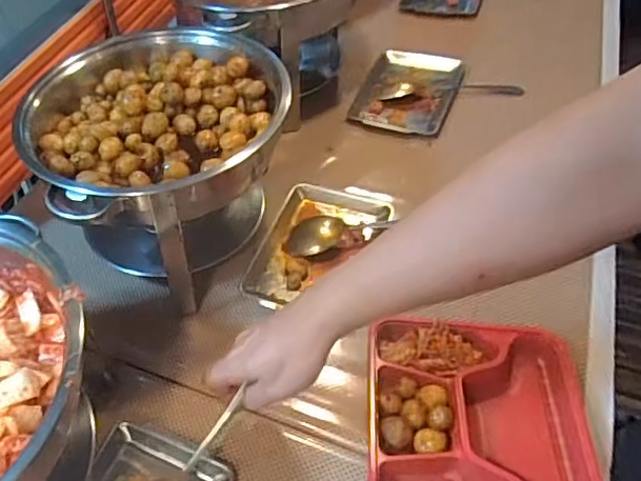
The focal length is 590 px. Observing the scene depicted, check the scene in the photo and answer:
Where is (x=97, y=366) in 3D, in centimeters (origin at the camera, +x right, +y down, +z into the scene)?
(-25.0, 14.2, 63.3)

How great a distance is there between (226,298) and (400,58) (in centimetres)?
56.1

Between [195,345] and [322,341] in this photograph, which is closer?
[322,341]

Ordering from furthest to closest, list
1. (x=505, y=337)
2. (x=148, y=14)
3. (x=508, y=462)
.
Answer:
(x=148, y=14) > (x=505, y=337) > (x=508, y=462)

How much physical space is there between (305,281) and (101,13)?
1.791 feet

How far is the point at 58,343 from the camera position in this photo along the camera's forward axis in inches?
19.54

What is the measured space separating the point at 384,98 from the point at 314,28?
0.596 ft

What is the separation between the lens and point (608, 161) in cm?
39.7

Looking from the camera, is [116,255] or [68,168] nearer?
[68,168]

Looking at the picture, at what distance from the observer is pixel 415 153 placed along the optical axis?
2.939 feet

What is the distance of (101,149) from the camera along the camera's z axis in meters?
0.634

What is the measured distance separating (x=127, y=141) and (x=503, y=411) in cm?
48.4

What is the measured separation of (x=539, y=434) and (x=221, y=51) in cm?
54.5

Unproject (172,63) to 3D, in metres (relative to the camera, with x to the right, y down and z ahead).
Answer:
(-0.193, -0.231, 0.741)

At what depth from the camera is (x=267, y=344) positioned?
49.4cm

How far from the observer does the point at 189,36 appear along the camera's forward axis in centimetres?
73.7

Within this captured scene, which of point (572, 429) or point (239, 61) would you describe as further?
point (239, 61)

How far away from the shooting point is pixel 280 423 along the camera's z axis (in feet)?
2.049

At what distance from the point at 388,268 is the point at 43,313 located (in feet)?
1.022

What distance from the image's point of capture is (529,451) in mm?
615

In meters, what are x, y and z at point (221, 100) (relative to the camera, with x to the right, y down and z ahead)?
(-0.123, -0.172, 0.713)

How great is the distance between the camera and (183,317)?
70.1 centimetres

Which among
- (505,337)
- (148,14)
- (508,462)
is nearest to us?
(508,462)
